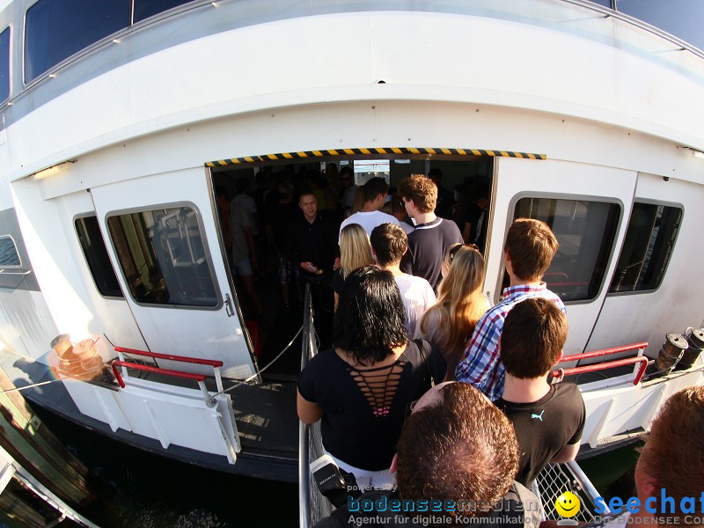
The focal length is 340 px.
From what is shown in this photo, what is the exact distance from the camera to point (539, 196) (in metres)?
2.74

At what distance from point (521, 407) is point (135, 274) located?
11.9 ft

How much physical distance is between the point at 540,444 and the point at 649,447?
409mm

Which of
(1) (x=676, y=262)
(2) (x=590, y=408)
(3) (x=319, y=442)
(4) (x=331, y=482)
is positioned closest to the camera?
(4) (x=331, y=482)

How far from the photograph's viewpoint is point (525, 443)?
1.29 m

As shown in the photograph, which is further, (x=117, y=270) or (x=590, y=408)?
(x=117, y=270)

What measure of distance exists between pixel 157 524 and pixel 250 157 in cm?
370

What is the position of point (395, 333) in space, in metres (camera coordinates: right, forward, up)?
(0.19, 1.44, -0.30)

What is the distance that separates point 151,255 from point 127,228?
1.08 feet

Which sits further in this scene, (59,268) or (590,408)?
(59,268)

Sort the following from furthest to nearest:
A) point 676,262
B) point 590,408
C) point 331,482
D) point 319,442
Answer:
1. point 676,262
2. point 590,408
3. point 319,442
4. point 331,482

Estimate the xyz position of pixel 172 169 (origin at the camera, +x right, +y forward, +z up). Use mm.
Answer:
(-1480, 2828, 782)

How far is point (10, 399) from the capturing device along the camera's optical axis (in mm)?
3412

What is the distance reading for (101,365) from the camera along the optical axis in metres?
3.61

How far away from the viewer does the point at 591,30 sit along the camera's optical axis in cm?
244

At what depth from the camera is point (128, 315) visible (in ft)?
12.2

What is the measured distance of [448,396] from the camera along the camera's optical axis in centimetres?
96

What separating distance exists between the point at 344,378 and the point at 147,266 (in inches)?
113

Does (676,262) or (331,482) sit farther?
(676,262)

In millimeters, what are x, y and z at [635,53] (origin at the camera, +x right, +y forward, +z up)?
(2214, 2528, 1640)

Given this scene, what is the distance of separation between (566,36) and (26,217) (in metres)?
4.92

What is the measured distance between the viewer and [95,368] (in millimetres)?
3540

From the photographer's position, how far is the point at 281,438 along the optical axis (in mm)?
3108
